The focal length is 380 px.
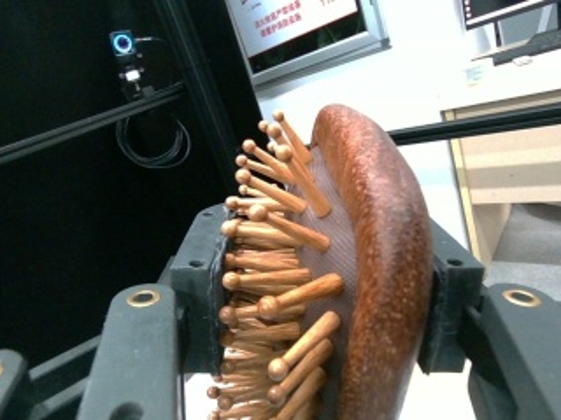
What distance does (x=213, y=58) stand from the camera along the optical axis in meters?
1.348

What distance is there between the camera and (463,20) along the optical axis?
1.410 metres

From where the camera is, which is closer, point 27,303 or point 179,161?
point 27,303

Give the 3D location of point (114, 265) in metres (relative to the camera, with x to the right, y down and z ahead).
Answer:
(-0.567, 0.189, 1.291)

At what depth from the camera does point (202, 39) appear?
133.3 centimetres

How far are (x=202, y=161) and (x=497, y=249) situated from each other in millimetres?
1253

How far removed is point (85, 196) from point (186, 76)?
547 millimetres

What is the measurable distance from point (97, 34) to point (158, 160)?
0.450 meters

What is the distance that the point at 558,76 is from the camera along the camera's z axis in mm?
972

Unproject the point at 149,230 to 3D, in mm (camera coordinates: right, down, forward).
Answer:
(-476, 74, 1379)

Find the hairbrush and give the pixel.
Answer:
(358, 263)

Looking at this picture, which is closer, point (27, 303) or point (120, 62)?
point (27, 303)

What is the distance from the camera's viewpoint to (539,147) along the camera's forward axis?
3.716ft

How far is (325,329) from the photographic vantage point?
0.085 metres

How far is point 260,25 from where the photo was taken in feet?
4.636

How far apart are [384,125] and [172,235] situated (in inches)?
34.40

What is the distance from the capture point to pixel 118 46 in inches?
48.55

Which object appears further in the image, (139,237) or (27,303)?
(139,237)
